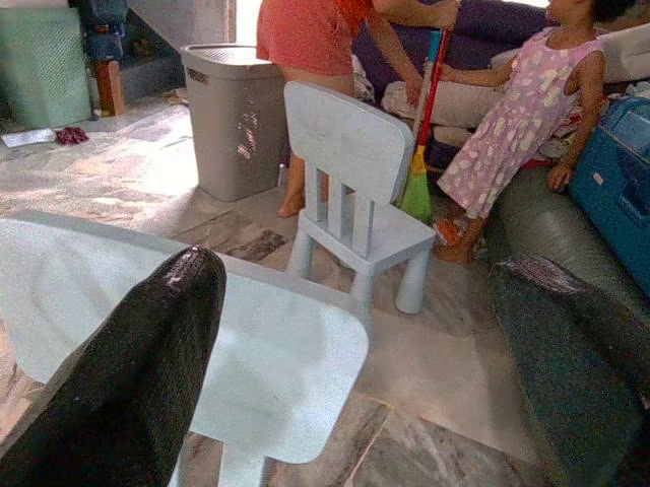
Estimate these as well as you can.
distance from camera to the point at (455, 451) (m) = 0.910
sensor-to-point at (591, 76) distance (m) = 1.044
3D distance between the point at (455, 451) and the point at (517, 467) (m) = 0.134
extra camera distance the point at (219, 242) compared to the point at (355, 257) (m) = 0.422
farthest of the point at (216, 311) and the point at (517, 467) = point at (517, 467)
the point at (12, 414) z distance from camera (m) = 0.856
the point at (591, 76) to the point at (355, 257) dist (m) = 0.758
